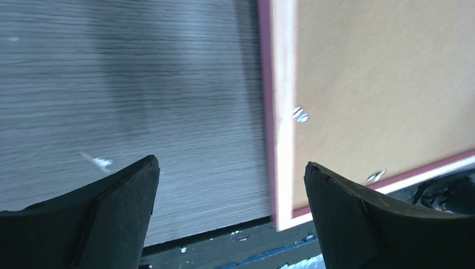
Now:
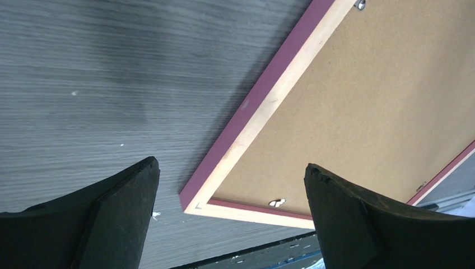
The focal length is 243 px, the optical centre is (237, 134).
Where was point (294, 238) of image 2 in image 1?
hidden
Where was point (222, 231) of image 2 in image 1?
[209, 194]
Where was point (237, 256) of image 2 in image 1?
[237, 231]
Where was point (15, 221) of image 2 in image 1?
on the gripper
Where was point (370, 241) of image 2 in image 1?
on the gripper
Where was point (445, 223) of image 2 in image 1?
on the gripper
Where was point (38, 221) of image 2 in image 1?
on the gripper
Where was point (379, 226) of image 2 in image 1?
on the gripper
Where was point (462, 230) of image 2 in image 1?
on the gripper
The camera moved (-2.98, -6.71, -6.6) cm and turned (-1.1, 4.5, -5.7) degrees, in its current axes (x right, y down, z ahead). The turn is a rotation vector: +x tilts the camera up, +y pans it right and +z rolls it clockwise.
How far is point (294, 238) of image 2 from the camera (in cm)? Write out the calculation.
Match in image 1: hidden, so can't triangulate
Estimated depth ~ 36.7 cm
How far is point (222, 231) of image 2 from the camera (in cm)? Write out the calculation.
Match in image 1: (209, 194)
Lens distortion: small
Corrected for the turn = (209, 194) rotated by (1.1, -4.5, 5.7) degrees = (184, 186)
Parallax in y = 186 - 231 = -45 px
Pixels from centre = 186 - 134 = 52 px
Depth = (focal length * move down - pixels from centre * move ahead) / parallax = (243 * (-6.71) - 52 * (-6.6)) / (-45) = (-1630.53 - (-343.2)) / (-45) = -1287.33 / (-45) = 28.6 cm
